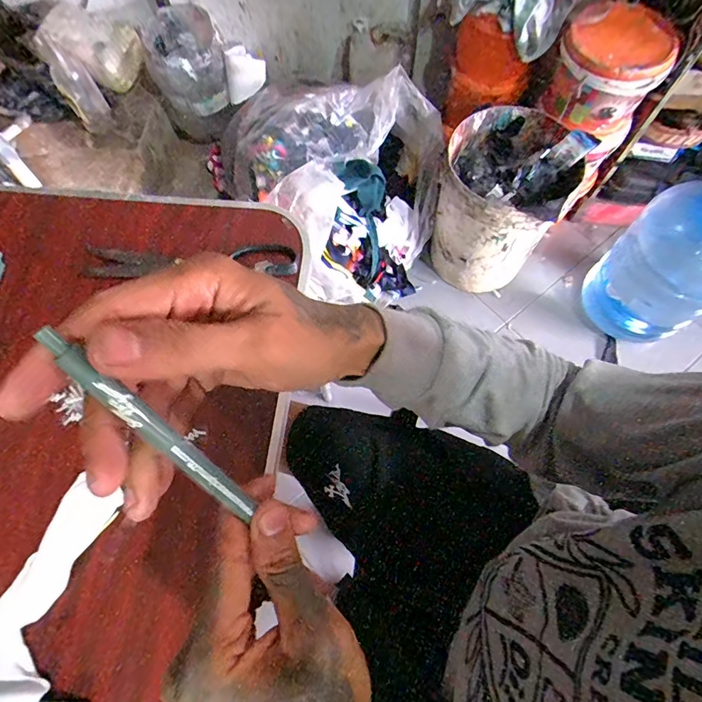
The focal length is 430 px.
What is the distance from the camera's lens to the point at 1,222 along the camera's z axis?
0.511 metres

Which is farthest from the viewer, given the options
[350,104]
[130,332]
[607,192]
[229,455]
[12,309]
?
[607,192]

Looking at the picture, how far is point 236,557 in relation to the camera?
0.672ft

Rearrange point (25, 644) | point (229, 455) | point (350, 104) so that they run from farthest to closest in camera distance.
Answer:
1. point (350, 104)
2. point (25, 644)
3. point (229, 455)

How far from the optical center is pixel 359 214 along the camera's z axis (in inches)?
40.78

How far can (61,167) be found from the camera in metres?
1.196

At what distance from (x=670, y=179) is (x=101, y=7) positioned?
63.76 inches

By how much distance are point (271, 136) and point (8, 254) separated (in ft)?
2.118

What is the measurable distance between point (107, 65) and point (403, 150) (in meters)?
0.883

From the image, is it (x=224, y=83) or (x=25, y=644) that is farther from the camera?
(x=224, y=83)

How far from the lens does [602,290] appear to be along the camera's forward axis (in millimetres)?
1032

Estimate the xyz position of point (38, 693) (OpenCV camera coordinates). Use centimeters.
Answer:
(-24.9, 27.3, 34.1)

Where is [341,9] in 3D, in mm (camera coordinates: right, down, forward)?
(-25, -874, 1097)

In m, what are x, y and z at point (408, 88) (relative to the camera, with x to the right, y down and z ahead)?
(0.127, -0.584, 0.953)

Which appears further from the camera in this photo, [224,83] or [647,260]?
[224,83]

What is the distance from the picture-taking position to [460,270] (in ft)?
3.697

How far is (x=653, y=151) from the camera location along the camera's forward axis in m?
1.046

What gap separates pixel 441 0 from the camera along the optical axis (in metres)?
0.940

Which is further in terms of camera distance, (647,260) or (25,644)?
(647,260)

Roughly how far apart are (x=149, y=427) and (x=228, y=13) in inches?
55.09

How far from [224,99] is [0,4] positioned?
654 mm

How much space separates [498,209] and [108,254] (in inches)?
28.61

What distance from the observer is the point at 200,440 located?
8.27 inches
